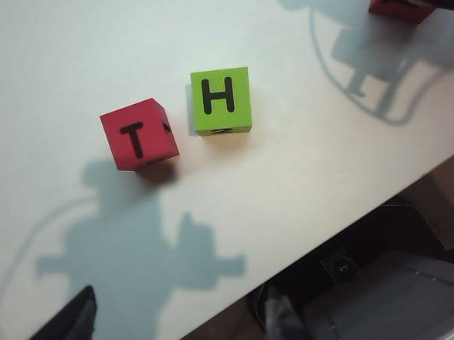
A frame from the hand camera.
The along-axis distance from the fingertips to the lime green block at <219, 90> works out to 23.1 cm.
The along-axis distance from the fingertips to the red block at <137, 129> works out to 21.7 cm.
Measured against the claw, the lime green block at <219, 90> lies right.
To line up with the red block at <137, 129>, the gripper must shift left.
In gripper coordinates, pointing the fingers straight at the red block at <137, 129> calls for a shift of 5.9 cm to the left and 4.6 cm down.
